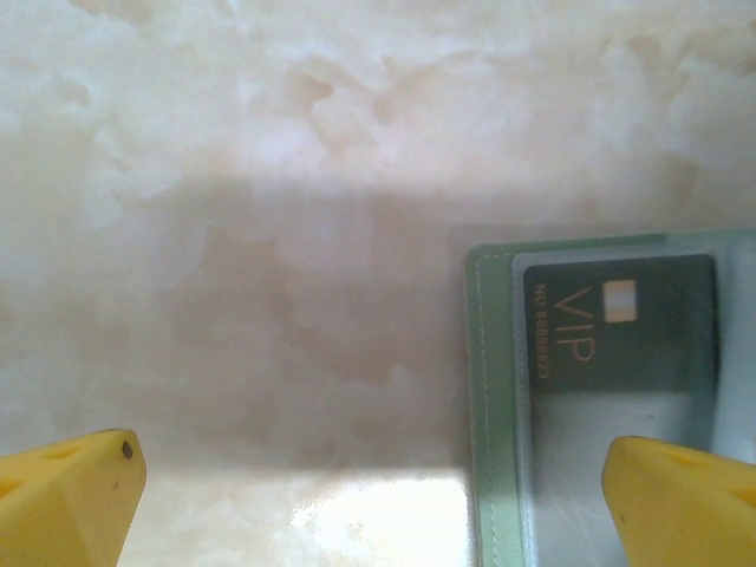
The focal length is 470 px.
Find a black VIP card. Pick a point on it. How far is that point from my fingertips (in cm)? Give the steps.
Where the fingertips would meet: at (374, 457), depth ≈ 9.4 cm
Black VIP card: at (616, 325), depth ≈ 12.3 cm
Ahead = object depth - fingertip depth = 12.3 - 9.4 = 2.9 cm
Right of the fingertips ≈ 6.5 cm
Down from the fingertips ≈ -2.4 cm
Distance = √(ahead² + right² + down²) = √(2.9² + 6.5² + (-2.4)²) = 7.5 cm
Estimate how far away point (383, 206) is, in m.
0.13
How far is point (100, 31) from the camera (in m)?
0.13
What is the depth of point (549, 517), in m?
0.12
